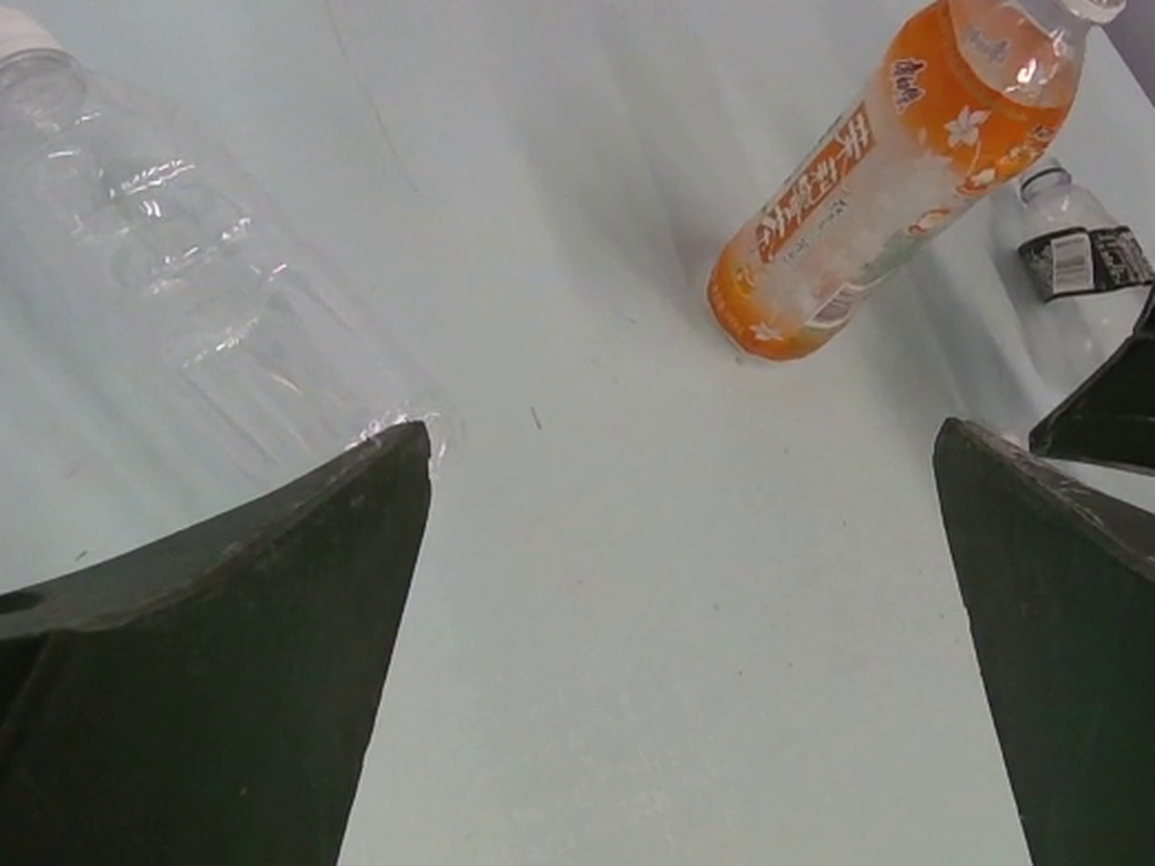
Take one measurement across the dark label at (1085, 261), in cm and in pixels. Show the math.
True size ~ 3.8 cm
Opposite edges: (1079, 229), (1091, 292)
Size in pixels = sqrt((1091 - 1079)**2 + (292 - 229)**2) = 64 px
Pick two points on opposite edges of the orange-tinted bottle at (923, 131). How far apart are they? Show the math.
True size ~ 5.6 cm
Opposite edges: (867, 86), (992, 187)
Size in pixels = sqrt((992 - 867)**2 + (187 - 86)**2) = 161 px
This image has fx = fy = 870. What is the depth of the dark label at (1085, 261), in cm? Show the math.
Distance from the camera = focal length * true size / size in pixels = 870 * 3.8 / 64 = 51.7 cm
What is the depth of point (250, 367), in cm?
30.2
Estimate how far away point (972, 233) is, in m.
0.532
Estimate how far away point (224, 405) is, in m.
0.292
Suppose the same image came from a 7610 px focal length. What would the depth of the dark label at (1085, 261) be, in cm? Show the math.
Distance from the camera = focal length * true size / size in pixels = 7610 * 3.8 / 64 = 451.8 cm
